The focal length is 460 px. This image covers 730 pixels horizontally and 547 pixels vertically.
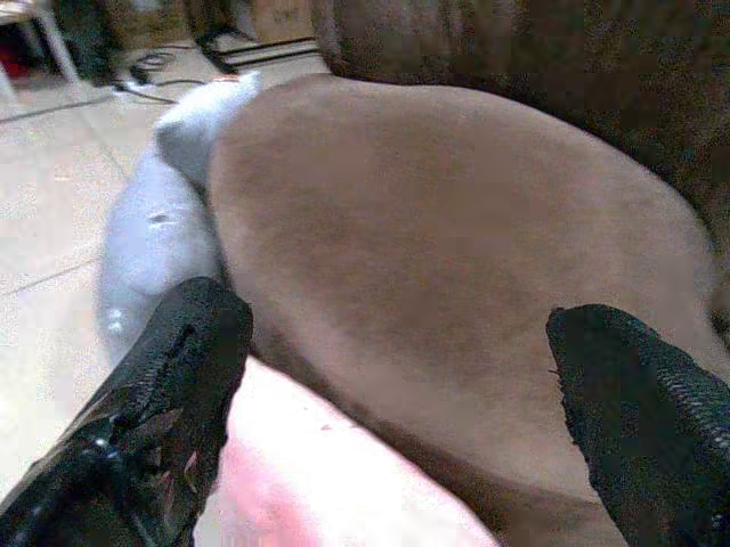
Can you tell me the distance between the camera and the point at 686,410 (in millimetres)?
63

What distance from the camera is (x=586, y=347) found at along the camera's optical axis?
0.088 m

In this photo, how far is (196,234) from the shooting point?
0.513m

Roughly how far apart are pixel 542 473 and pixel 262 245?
31.5 centimetres

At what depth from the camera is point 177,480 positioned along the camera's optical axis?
6.6 cm

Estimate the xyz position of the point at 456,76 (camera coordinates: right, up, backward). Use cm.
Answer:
(14.9, 31.7, -76.0)

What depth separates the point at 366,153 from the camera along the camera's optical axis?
1.740ft

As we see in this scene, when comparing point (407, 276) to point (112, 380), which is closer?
point (112, 380)

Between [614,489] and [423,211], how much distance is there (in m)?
0.395

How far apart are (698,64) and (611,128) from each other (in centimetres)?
11.5

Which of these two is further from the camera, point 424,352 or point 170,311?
point 424,352

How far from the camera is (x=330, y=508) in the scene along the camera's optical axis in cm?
31.7

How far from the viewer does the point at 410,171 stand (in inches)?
19.94

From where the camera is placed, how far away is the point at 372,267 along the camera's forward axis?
0.420 metres

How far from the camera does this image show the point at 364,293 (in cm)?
40.5

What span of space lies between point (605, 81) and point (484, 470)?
1.757 ft

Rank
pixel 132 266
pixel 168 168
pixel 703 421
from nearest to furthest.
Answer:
pixel 703 421 < pixel 132 266 < pixel 168 168

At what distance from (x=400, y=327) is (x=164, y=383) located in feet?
1.069

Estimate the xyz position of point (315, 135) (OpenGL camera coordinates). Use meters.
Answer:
(-0.061, 0.164, -0.564)

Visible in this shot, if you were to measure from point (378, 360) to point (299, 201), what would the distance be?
0.199 m

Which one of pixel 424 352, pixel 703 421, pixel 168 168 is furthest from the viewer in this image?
pixel 168 168

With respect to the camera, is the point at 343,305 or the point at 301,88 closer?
the point at 343,305

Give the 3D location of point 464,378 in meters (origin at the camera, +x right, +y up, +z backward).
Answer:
(0.076, -0.084, -0.358)
